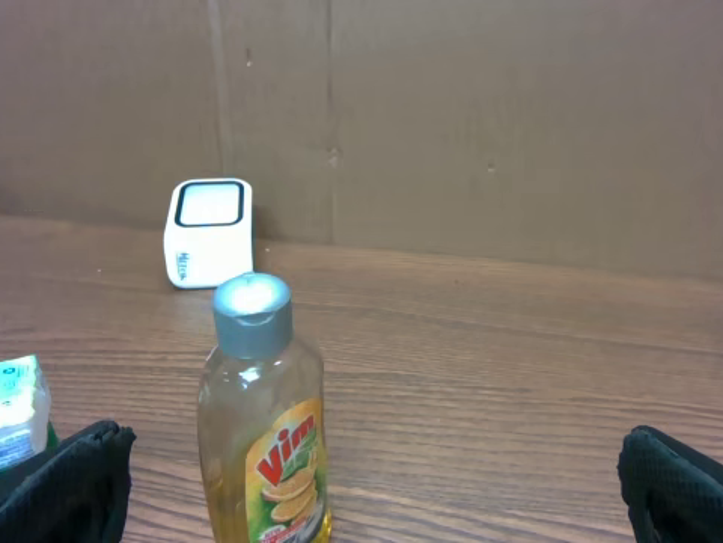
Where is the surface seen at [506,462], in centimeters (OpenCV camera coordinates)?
(9.8, 12.8, 32.3)

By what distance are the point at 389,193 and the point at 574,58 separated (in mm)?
255

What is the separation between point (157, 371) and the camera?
0.412 meters

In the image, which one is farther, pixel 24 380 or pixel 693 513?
pixel 24 380

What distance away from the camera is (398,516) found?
0.288 m

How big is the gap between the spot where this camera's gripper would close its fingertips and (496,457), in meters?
0.264

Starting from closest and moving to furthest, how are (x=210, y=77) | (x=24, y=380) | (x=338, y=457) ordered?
(x=24, y=380), (x=338, y=457), (x=210, y=77)

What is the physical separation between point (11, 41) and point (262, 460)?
70.1 cm

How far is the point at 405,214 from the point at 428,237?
0.136ft

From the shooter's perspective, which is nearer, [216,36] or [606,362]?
[606,362]

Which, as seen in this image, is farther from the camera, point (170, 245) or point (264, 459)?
point (170, 245)

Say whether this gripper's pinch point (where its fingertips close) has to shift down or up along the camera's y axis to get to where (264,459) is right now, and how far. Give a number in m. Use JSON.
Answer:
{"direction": "down", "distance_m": 0.045}

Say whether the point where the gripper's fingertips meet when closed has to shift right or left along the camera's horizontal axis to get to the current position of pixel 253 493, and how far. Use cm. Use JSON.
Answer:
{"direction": "left", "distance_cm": 5.1}

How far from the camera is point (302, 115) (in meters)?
0.595

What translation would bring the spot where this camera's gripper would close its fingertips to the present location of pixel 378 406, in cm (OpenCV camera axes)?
(0.9, 6.8, 27.8)

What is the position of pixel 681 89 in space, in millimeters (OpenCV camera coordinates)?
(338, -192, 493)

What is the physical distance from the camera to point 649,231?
561mm

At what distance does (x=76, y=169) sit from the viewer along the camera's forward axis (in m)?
0.701

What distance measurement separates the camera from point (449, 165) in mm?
581

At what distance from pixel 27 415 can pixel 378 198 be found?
0.463 meters

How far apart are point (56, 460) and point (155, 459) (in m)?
0.281

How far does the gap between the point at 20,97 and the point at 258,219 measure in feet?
1.172

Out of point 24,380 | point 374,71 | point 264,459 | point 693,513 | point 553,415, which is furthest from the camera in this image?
point 374,71

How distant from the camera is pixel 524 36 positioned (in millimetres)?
506

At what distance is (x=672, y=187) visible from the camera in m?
0.535

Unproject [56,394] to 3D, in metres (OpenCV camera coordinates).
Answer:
(-0.233, 0.094, 0.385)

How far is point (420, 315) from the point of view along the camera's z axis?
492 millimetres
